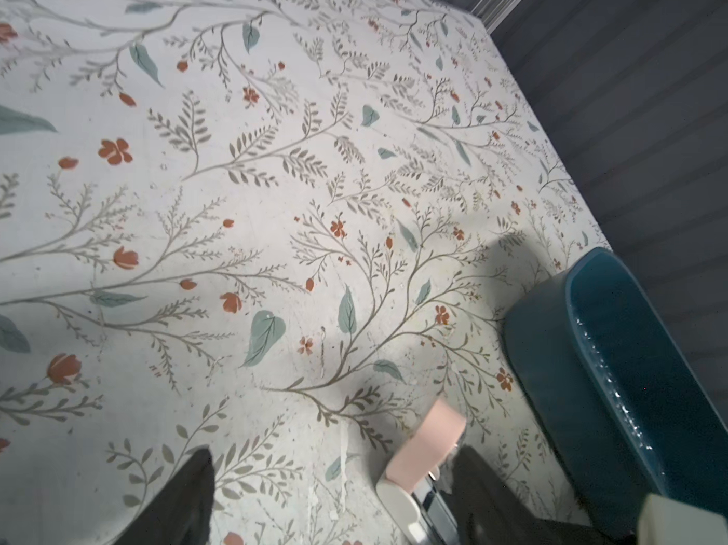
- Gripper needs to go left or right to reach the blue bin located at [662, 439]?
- right
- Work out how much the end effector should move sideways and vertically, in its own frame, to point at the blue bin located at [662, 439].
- right: 33.1 centimeters / down: 21.2 centimeters
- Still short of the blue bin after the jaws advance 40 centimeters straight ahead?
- no
